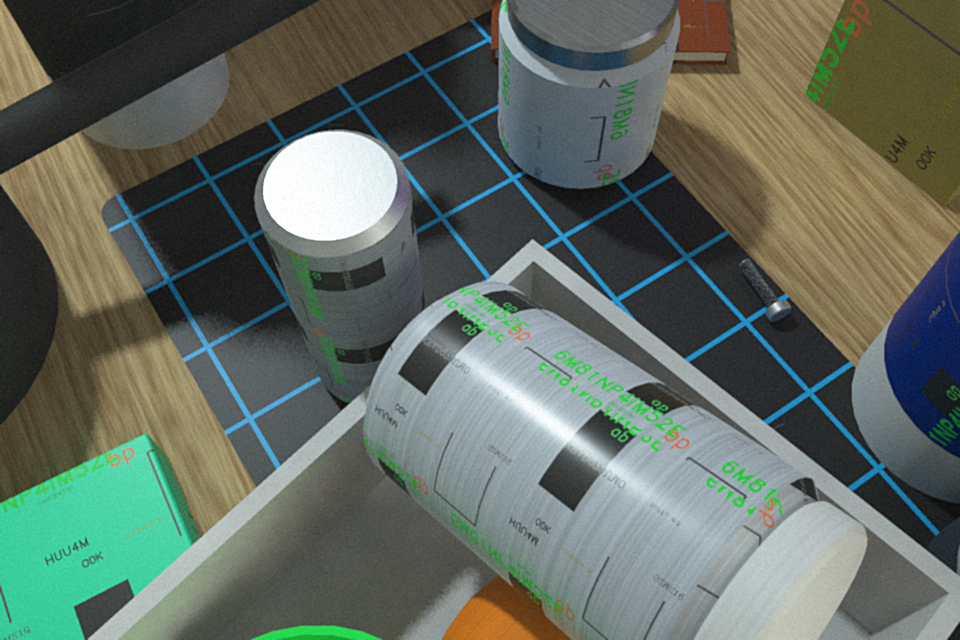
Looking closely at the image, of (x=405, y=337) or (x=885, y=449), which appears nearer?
(x=405, y=337)

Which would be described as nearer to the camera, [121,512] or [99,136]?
[121,512]

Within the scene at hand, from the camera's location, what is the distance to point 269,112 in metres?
0.512

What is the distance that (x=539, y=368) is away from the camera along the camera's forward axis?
0.289 meters

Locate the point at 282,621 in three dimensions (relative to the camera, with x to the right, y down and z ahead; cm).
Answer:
(-7.9, 12.1, 38.1)

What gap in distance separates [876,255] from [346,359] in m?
0.266

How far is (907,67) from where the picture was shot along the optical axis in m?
0.447

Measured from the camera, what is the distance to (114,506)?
14.99 inches

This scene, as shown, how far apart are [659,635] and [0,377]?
1.019 ft

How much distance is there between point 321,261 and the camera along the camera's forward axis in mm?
315

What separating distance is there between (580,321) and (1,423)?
0.265m

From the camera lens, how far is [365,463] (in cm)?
37.9

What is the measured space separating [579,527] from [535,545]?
0.016 meters

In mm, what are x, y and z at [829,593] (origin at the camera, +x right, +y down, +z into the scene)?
(98, 77, 268)

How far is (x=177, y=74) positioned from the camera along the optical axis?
1.305 feet

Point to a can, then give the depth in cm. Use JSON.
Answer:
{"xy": [343, 250], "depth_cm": 31.2}

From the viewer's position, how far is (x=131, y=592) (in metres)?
0.365
